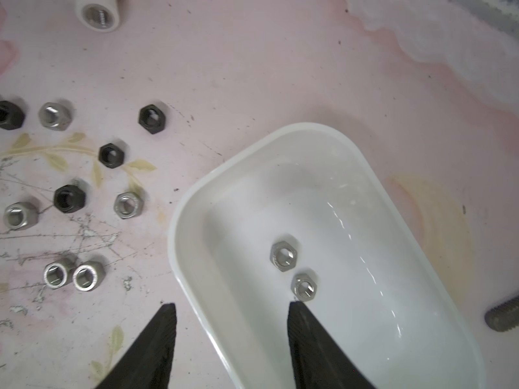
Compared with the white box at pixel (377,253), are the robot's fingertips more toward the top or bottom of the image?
Bottom
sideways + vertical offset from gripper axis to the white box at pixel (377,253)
Right 14 cm; down 5 cm
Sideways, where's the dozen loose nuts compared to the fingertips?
Left 11 cm
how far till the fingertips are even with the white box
~10 cm
